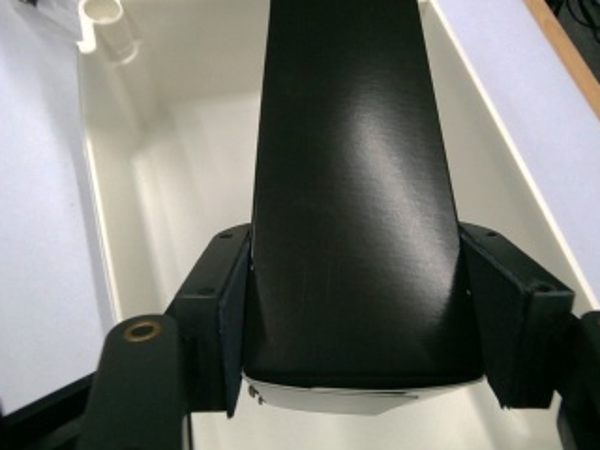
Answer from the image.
the spot at 203,362 depth value (centimeters): 7.2
the spot at 10,398 depth from viewpoint (centimeters): 20.2
the spot at 548,242 depth (from camera) (centimeters): 19.7
